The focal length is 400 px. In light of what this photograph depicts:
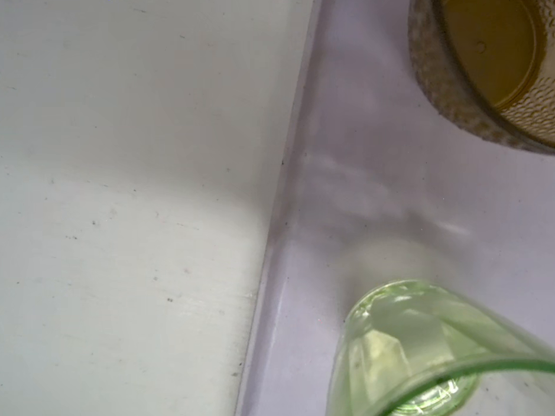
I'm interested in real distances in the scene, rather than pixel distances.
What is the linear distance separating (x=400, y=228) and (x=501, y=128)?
85 millimetres

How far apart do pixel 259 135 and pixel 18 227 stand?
0.112 meters

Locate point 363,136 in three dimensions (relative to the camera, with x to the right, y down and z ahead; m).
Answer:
(0.035, -0.027, 0.158)

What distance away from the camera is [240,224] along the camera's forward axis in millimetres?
173

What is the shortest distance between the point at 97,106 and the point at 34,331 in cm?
10.0

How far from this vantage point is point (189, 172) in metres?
0.173

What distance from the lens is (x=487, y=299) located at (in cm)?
15.9

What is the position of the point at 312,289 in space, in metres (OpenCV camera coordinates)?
(0.016, 0.033, 0.170)

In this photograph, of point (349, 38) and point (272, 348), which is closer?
point (349, 38)

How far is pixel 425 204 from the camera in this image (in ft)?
0.518

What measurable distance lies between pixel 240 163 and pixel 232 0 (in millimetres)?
58

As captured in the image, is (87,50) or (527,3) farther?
(87,50)

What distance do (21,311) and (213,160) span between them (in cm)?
11.0

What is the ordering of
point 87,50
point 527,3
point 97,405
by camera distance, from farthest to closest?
1. point 97,405
2. point 87,50
3. point 527,3

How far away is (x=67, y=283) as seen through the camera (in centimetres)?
18.8

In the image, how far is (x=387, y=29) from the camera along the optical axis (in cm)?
15.0

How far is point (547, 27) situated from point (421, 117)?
0.170 ft

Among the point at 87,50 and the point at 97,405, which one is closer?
the point at 87,50

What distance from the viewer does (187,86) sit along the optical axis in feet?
0.551

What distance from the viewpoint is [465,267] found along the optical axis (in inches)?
6.25

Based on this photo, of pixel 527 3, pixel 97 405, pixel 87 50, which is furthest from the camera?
pixel 97 405

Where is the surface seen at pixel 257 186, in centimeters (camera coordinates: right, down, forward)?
(-0.7, -0.8, 16.9)

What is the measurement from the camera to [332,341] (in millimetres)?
172
